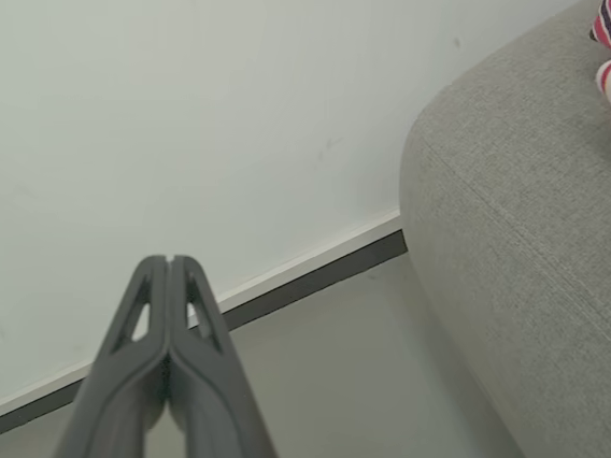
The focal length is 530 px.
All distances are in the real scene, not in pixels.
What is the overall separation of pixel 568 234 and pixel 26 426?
0.907m

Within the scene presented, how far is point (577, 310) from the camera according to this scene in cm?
28.0

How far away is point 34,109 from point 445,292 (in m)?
0.499

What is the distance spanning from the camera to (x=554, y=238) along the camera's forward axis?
0.303 metres

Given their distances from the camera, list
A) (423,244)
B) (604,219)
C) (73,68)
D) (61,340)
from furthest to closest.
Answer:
(61,340) > (73,68) > (423,244) > (604,219)

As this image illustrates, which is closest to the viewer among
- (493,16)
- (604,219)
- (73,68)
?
(604,219)

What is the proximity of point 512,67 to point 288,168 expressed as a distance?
0.346m

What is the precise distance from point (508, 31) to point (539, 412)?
501 millimetres

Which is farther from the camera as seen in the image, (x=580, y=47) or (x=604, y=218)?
(x=580, y=47)

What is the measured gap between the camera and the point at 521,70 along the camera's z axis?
39.7cm

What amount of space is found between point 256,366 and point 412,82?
43.4cm

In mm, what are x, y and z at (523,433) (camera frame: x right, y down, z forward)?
(133, 129, 363)

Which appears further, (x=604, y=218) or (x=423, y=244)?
(x=423, y=244)

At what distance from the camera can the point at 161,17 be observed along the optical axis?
57.3 cm

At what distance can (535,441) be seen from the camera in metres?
0.343

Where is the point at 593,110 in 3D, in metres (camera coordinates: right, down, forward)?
(0.154, -0.065, 0.330)

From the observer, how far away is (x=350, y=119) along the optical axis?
0.692 metres

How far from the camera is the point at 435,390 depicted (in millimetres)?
644

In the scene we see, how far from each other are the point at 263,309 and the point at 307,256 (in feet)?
0.378

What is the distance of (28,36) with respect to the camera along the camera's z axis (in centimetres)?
54.6

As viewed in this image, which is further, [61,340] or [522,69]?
[61,340]

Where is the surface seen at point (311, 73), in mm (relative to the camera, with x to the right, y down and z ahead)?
(4, -185, 648)

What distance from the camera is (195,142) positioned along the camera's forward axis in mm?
659
